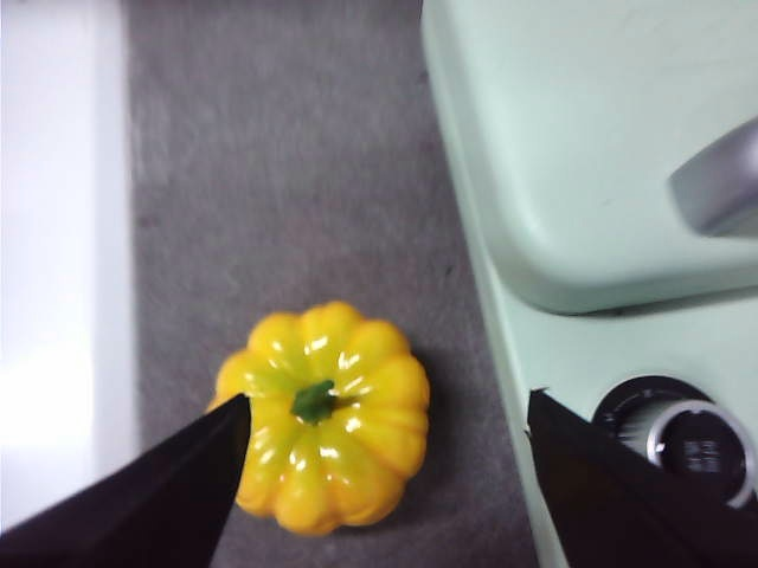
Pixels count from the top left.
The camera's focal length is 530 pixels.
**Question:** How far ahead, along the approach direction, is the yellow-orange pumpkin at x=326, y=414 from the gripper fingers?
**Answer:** roughly 4.7 centimeters

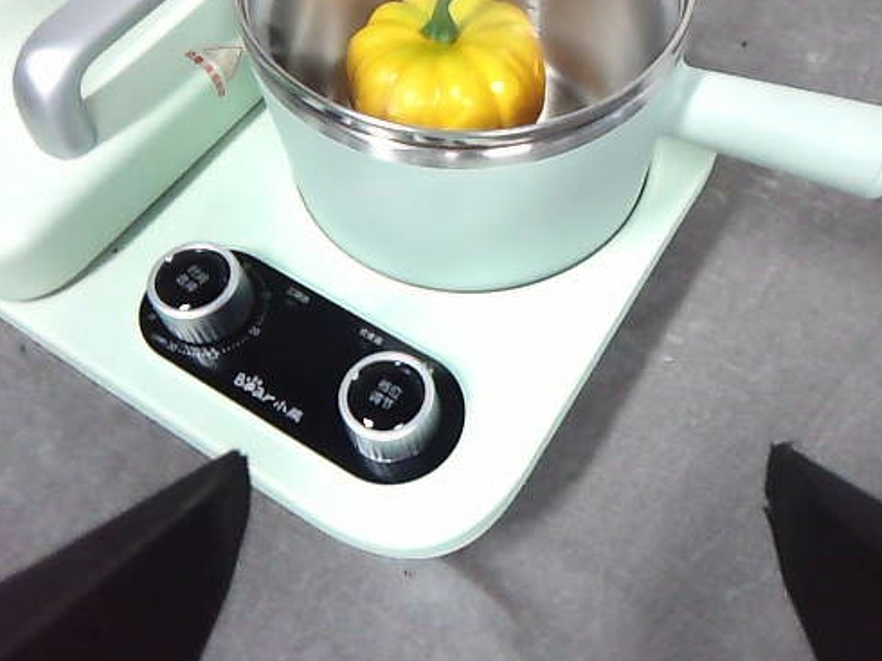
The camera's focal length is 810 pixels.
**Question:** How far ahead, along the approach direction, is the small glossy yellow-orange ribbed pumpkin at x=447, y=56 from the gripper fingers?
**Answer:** roughly 21.9 centimeters

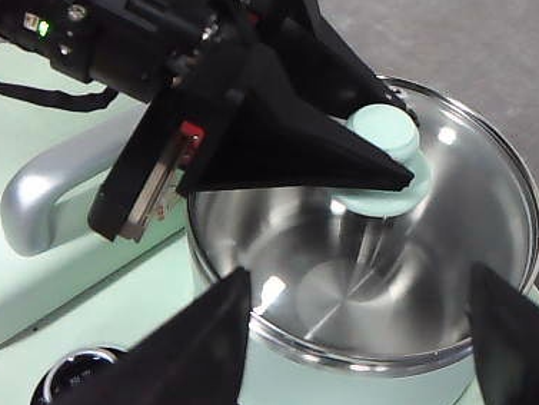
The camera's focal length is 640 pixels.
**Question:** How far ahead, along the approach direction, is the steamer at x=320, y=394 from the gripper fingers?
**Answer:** roughly 9.6 centimeters

